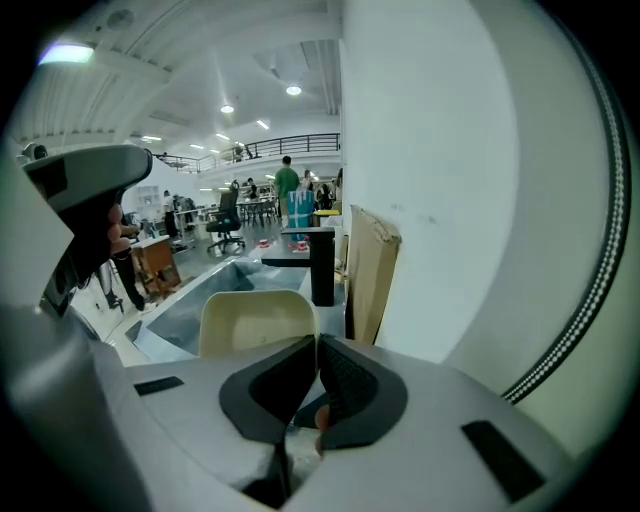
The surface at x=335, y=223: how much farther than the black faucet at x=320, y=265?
I'd say 72.5 inches.

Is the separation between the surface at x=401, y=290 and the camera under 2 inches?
No.

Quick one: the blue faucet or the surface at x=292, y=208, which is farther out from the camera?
There isn't a blue faucet in this view.

